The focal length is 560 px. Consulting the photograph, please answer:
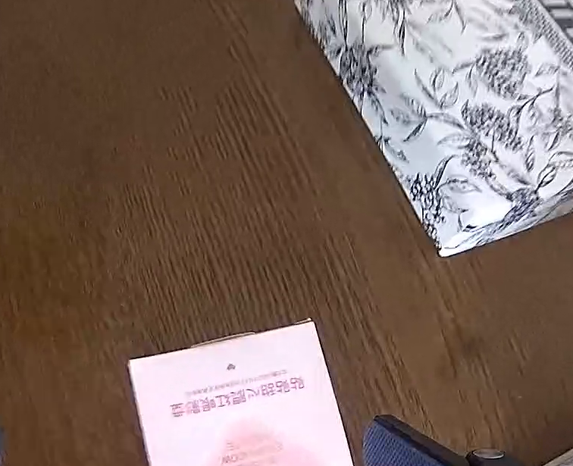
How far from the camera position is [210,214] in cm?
22.7

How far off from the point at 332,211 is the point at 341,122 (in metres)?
0.05

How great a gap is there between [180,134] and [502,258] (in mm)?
154

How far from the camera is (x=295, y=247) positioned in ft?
0.74

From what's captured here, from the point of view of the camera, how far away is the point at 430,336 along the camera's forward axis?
22.2 centimetres

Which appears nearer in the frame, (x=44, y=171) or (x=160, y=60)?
(x=44, y=171)

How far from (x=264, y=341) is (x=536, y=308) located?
127 mm

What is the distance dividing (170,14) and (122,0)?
29 mm

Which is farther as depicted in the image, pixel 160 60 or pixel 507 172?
pixel 160 60

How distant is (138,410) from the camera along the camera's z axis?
18.9 centimetres

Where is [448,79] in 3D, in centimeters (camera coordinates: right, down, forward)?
(7.2, -6.7, 23.3)

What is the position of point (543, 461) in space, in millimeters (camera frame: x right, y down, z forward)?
(113, 92, 207)

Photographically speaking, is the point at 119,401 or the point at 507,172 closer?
the point at 119,401

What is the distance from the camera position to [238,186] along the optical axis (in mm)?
235

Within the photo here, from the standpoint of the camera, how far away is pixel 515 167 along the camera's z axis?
22.0 cm

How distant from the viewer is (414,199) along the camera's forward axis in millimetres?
241

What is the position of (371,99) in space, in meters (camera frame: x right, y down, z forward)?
(0.040, -0.060, 0.249)

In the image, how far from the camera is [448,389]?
0.21 metres

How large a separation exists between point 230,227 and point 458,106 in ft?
0.36

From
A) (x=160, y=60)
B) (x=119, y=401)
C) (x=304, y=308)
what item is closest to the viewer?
(x=119, y=401)

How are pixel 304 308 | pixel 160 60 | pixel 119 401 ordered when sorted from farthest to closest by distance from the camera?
pixel 160 60 > pixel 304 308 > pixel 119 401

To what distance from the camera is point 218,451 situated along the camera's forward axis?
0.611 ft
